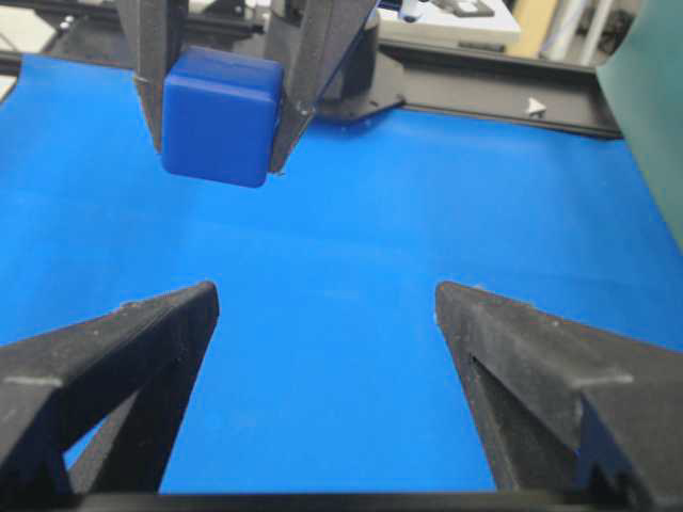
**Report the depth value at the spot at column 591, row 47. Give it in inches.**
Looks like 99.4 inches.

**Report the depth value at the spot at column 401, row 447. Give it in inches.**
Looks like 18.0 inches.

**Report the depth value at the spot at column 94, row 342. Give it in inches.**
Looks like 4.2 inches.

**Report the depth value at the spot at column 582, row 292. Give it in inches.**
Looks like 23.8 inches.

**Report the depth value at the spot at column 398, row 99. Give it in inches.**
Looks like 30.4 inches.

